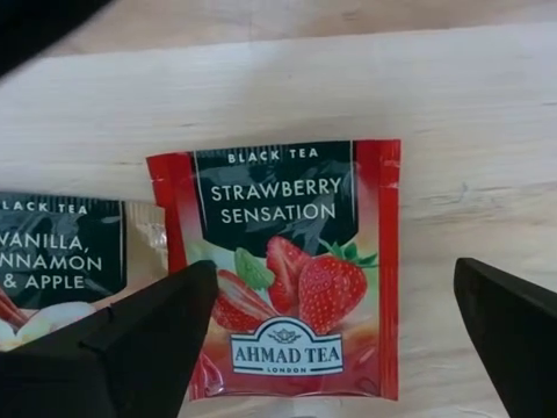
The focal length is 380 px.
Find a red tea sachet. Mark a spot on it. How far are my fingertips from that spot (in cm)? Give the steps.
Where the fingertips would meet: pixel (337, 277), depth ~ 11.0 cm
Red tea sachet: pixel (283, 209), depth ~ 10.1 cm
Ahead = object depth - fingertip depth = 10.1 - 11.0 = -0.9 cm
Right of the fingertips ~ -1.5 cm
Down from the fingertips ~ -2.0 cm
Straight-line distance = sqrt(ahead**2 + right**2 + down**2) = sqrt((-0.9)**2 + (-1.5)**2 + (-2.0)**2) = 2.7 cm
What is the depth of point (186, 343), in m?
0.088
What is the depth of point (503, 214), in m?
0.111
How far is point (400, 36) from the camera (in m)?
0.096
